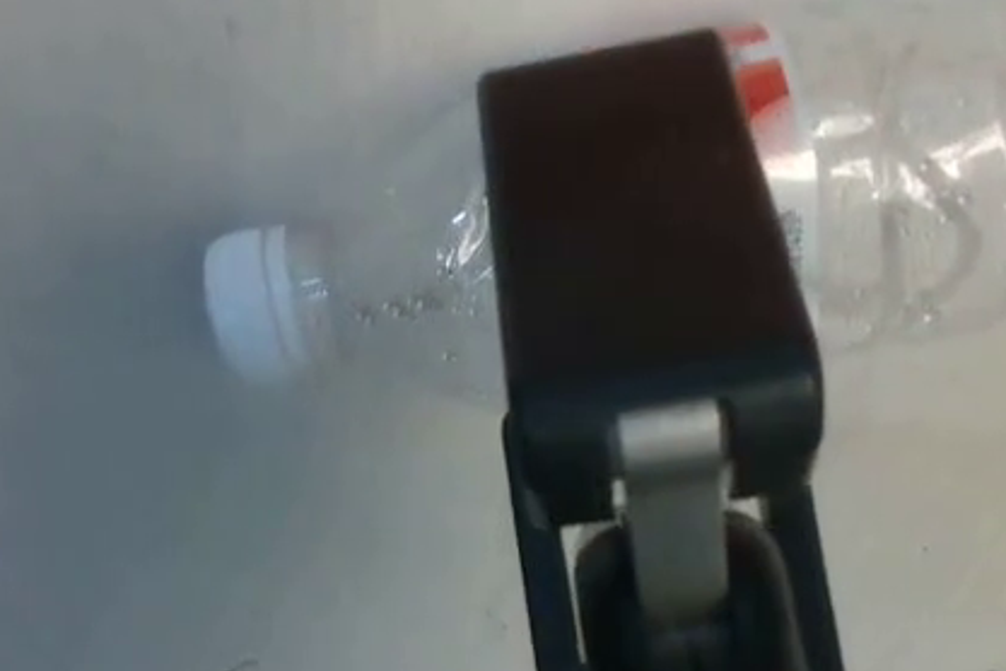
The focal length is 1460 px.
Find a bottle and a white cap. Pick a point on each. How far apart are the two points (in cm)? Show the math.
Bottle: at (985, 148), depth ~ 26.9 cm
White cap: at (252, 293), depth ~ 29.9 cm
Difference across the image ~ 13.9 cm
Depth difference = 29.9 - 26.9 = 3.0 cm
Total distance = sqrt(difference across the image**2 + depth difference**2) = sqrt(13.9**2 + 3.0**2) = 14.2 cm
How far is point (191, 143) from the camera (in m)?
0.321
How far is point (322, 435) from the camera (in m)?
0.373
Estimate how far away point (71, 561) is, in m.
0.396
